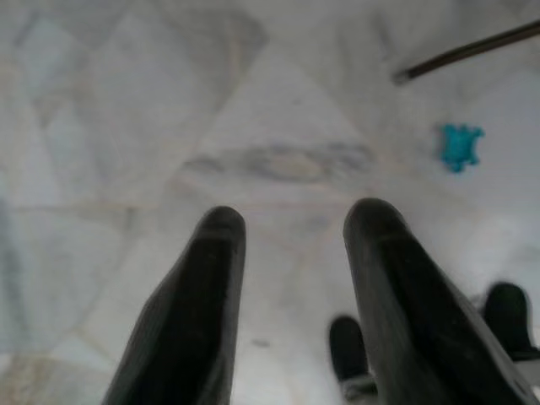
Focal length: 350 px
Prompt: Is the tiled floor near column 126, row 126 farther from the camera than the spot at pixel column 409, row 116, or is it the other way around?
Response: the tiled floor near column 126, row 126

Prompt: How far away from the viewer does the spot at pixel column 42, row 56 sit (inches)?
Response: 32.9 inches

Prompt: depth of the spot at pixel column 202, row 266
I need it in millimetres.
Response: 67 millimetres

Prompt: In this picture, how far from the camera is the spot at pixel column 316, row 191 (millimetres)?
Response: 670 millimetres

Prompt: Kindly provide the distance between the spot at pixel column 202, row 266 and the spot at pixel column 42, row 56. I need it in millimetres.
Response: 1004 millimetres

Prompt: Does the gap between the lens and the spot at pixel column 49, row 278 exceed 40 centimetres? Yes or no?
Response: yes

